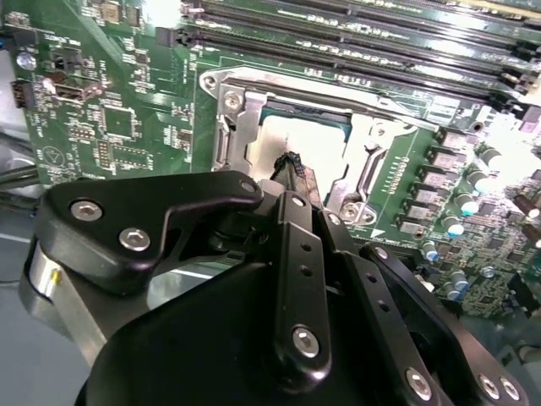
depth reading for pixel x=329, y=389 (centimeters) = 6.6
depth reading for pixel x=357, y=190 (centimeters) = 17.6
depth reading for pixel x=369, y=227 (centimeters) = 19.3
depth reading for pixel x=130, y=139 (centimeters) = 17.7
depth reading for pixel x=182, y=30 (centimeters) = 13.4
